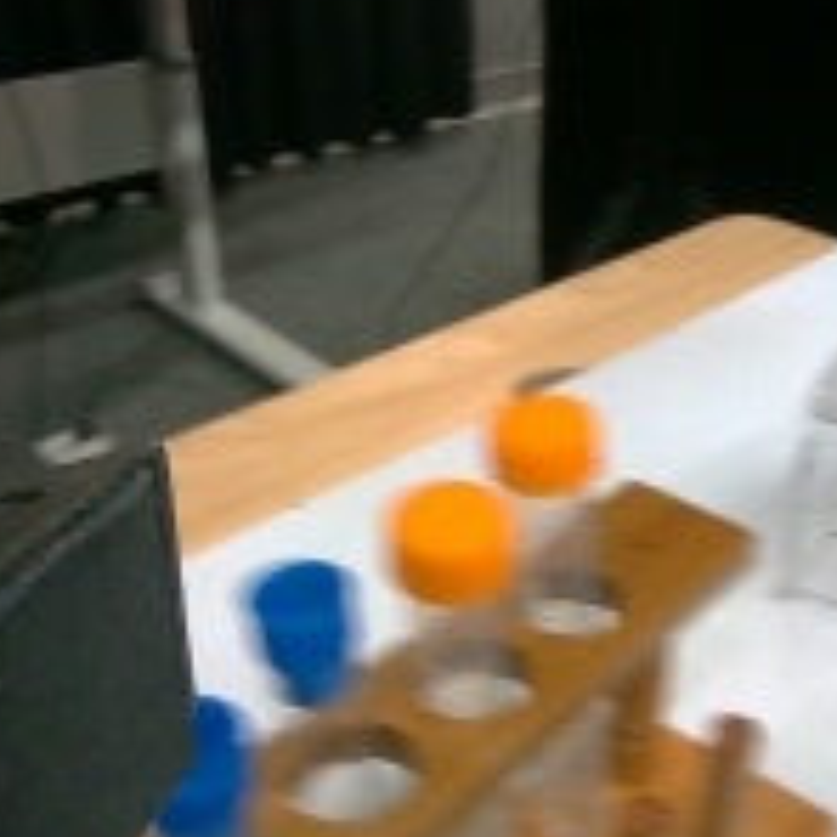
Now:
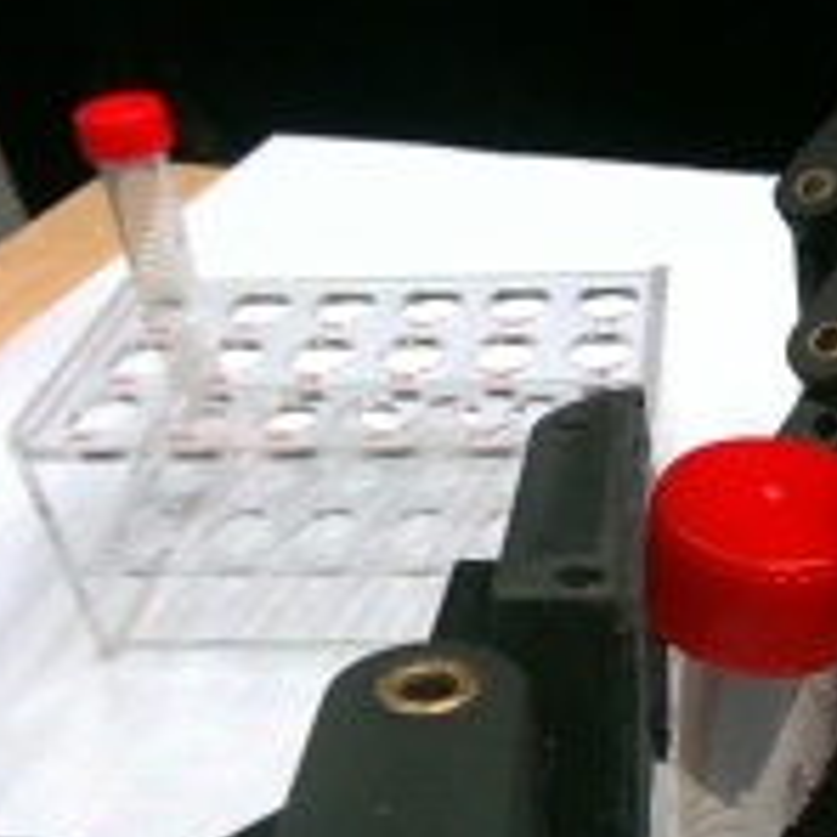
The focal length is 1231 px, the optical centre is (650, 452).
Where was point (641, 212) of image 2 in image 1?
out of view
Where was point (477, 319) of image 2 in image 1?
out of view
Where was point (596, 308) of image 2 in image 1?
out of view
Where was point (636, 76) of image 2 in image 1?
out of view
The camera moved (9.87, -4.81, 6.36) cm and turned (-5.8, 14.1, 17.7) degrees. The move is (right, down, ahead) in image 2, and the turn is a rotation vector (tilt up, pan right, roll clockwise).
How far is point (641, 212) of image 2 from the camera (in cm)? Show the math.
Match in image 1: out of view, so can't triangulate
Estimated depth ≈ 52.5 cm
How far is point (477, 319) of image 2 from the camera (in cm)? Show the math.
Match in image 1: out of view, so can't triangulate
Estimated depth ≈ 32.8 cm
